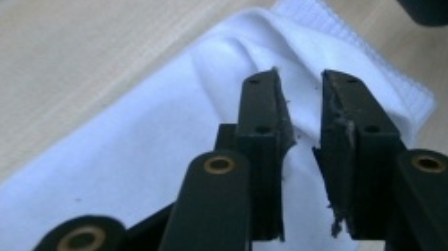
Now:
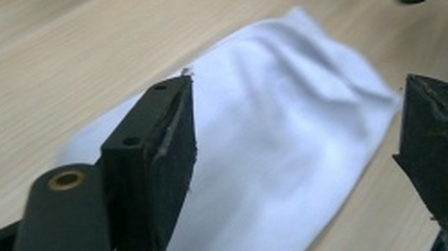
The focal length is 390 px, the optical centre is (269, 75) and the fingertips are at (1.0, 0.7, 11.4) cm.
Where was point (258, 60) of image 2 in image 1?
[231, 69]
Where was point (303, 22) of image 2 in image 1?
[305, 4]
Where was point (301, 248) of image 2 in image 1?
out of view
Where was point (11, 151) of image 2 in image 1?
out of view
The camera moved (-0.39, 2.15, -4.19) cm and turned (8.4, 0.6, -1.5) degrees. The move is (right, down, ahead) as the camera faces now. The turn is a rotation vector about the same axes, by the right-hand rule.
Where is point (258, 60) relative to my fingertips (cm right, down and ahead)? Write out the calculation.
Match in image 1: (231, 69)
Lens distortion: small
With the camera's turn undone = (231, 69) rotated by (-8.4, -0.6, 1.5) degrees = (226, 125)
Parallax in y = 125 − 60 = 65 px
Pixels from centre = 125 − 75 = 50 px
Depth = (focal length × move down − pixels from centre × move ahead) / parallax = (390 × 2.15 − 50 × (-4.19)) / 65 = (838.5 − (-209.5)) / 65 = 1048 / 65 = 16.1 cm
Right of the camera = (x − centre x) × depth / focal length = (258 − 269) × 16.1 / 390 = -0.5 cm
Down from the camera = (y − centre y) × depth / focal length = (60 − 75) × 16.1 / 390 = -0.6 cm
From the fingertips = (right, down, depth) − fingertips = (-0.5, -0.6, 16.1) − (1.0, 0.7, 11.4) = (-1.5, -1.3, 4.7) cm
Between the fingers? no
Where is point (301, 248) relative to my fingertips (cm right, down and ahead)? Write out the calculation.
Match in image 1: out of view, so can't triangulate
Depth by eye ≈ 14.0 cm
Right of the camera = (x − centre x) × depth / focal length = (301 − 269) × 14.0 / 390 = 1.1 cm
Down from the camera = (y − centre y) × depth / focal length = (248 − 75) × 14.0 / 390 = 6.2 cm
From the fingertips = (right, down, depth) − fingertips = (1.1, 6.2, 14.0) − (1.0, 0.7, 11.4) = (0.1, 5.5, 2.6) cm
Between the fingers? no
